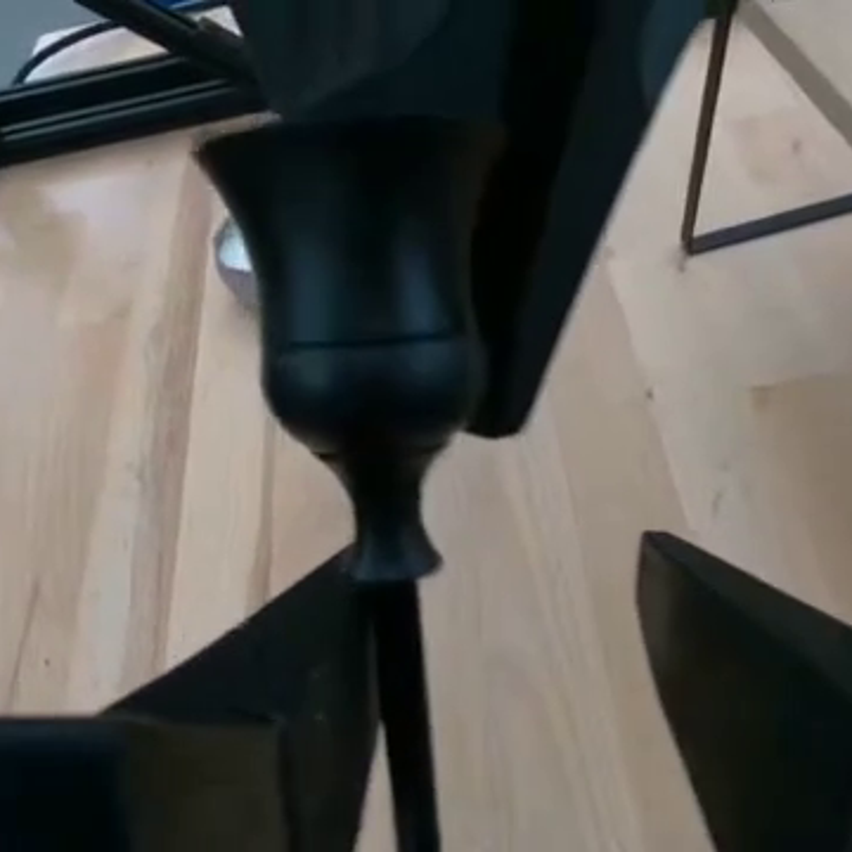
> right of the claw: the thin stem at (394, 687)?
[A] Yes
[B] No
B
